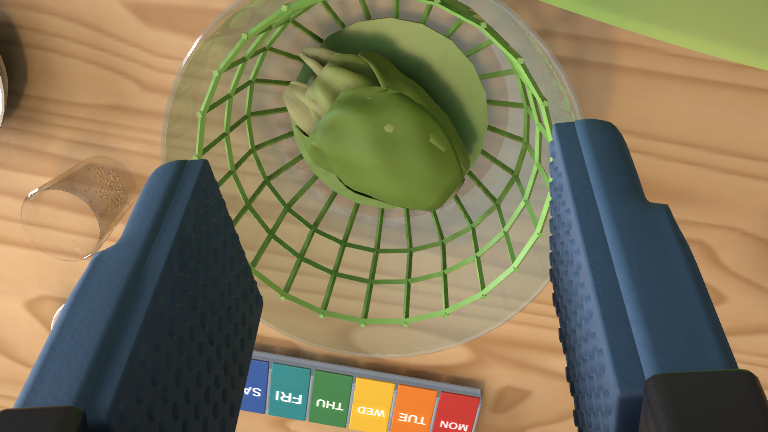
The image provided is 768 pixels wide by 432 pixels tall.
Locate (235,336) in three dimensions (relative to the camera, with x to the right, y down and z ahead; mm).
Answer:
(-27, 22, 128)

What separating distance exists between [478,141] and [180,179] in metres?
0.401

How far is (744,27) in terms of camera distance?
6.47 inches

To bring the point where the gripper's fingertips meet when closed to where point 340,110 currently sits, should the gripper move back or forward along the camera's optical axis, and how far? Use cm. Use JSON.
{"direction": "forward", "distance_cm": 30.5}

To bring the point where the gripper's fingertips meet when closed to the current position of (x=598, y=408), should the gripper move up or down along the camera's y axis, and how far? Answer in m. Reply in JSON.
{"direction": "down", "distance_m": 0.023}

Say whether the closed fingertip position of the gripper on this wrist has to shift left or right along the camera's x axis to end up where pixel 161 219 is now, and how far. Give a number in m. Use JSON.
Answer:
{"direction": "left", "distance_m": 0.036}

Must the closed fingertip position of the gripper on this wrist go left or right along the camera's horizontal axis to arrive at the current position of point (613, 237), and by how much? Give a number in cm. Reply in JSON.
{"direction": "right", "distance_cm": 2.8}

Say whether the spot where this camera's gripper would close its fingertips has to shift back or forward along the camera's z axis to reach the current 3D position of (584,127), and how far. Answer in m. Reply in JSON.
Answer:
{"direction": "back", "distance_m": 0.020}

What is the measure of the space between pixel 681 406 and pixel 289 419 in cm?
61.6

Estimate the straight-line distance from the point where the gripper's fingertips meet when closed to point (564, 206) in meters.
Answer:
0.036

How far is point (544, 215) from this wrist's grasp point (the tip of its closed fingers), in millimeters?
296

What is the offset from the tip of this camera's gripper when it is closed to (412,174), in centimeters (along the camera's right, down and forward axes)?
(1.7, -2.7, 31.9)

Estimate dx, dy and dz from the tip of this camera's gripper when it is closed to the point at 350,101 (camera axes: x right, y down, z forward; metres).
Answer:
(-0.022, -0.071, 0.307)

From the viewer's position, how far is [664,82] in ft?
1.604

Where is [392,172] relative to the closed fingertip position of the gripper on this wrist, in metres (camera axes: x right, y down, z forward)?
(0.004, -0.029, 0.316)

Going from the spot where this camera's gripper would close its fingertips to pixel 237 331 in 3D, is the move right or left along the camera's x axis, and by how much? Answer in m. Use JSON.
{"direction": "left", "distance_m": 0.028}

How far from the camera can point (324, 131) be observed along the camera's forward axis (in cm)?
44.4

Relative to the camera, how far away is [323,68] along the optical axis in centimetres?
44.2

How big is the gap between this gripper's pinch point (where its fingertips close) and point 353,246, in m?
0.394

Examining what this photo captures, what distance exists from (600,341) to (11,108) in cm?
56.0
